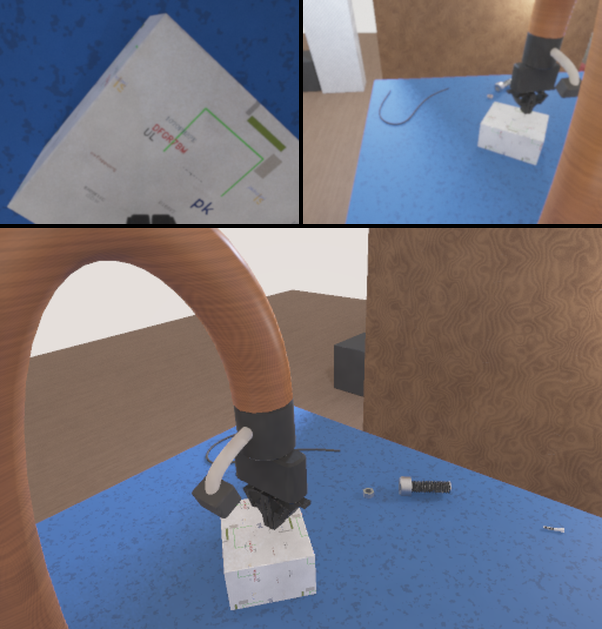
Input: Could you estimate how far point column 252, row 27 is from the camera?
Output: about 16.4 cm
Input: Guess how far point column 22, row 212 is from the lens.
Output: about 11.7 cm
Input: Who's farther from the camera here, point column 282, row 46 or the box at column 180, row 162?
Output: point column 282, row 46
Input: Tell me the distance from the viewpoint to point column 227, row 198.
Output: about 12.3 cm
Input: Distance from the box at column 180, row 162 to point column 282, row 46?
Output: about 10.3 cm
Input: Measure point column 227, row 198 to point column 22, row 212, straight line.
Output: about 9.2 cm
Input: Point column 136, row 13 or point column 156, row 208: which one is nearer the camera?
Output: point column 156, row 208
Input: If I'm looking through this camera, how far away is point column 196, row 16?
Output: about 16.0 cm
